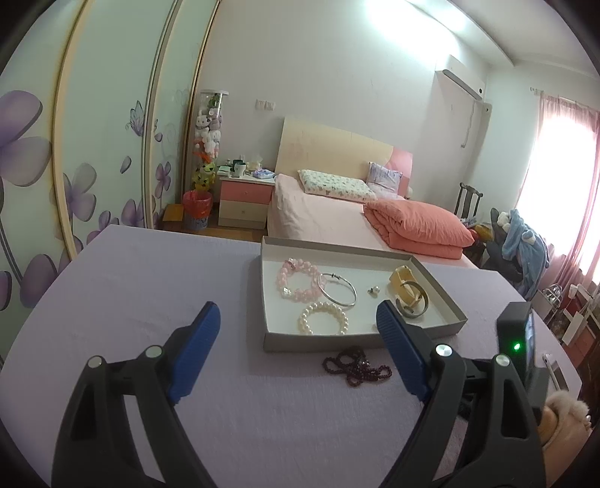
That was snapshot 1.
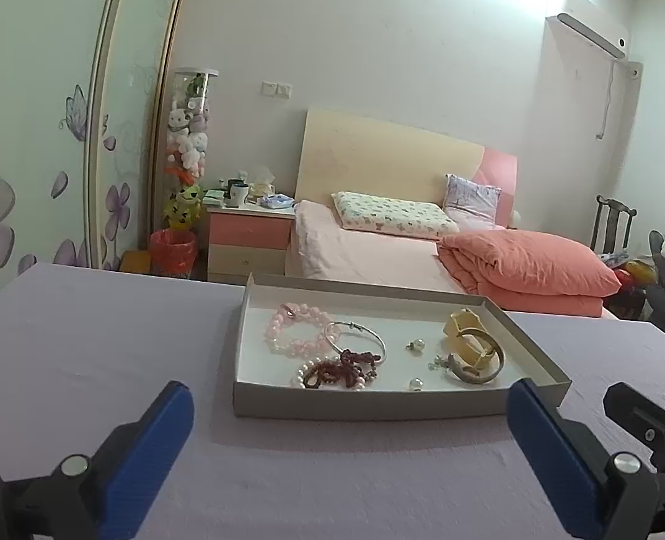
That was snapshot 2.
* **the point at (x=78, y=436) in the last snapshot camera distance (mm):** 213
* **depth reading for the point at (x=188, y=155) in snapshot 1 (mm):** 1817
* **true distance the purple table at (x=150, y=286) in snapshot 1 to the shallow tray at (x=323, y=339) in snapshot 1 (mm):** 240
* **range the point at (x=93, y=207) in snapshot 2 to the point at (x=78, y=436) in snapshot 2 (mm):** 1369
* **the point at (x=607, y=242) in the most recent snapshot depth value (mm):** 2268
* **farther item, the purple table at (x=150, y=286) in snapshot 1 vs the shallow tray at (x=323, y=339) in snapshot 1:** purple table
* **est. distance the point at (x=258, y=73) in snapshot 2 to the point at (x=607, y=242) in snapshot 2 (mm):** 2642
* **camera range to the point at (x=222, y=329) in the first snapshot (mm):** 247
